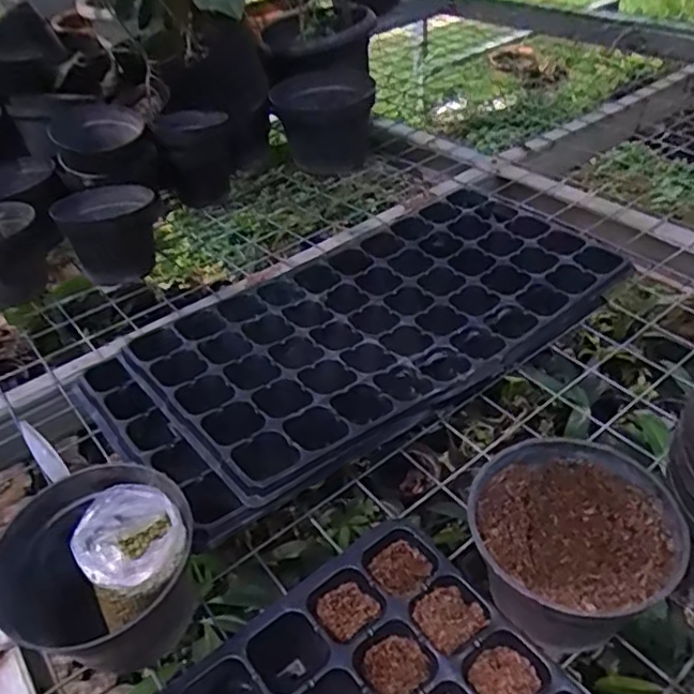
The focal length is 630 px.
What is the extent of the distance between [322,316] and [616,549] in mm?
387

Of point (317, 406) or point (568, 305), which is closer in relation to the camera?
point (317, 406)

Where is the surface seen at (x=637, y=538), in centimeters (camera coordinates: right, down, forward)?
(18.9, 12.4, 41.3)

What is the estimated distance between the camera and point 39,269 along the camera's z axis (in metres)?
0.773

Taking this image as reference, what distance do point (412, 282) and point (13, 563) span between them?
0.495 m

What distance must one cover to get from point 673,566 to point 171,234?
2569 mm

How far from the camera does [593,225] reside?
88.4 cm

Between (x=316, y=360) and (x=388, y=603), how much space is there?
0.253 m

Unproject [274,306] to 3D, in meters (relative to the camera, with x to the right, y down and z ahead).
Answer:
(-0.081, -0.045, 0.713)

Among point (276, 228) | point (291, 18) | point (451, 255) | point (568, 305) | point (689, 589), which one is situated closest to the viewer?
point (689, 589)

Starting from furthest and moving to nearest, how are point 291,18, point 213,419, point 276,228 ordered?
1. point 276,228
2. point 291,18
3. point 213,419

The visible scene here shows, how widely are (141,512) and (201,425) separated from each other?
5.51 inches

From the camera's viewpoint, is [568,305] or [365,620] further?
[568,305]

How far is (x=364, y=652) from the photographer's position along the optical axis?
1.453 feet

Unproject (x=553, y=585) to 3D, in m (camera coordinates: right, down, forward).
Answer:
(0.134, 0.155, 0.413)

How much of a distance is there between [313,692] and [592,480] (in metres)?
0.243

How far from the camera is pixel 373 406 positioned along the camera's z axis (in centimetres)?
57.7

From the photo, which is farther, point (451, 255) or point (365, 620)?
point (451, 255)

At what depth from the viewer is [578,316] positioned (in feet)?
2.335

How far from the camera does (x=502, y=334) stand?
674 mm

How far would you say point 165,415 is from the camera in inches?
23.17

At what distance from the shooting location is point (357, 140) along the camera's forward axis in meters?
1.159

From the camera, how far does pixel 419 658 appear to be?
17.34 inches
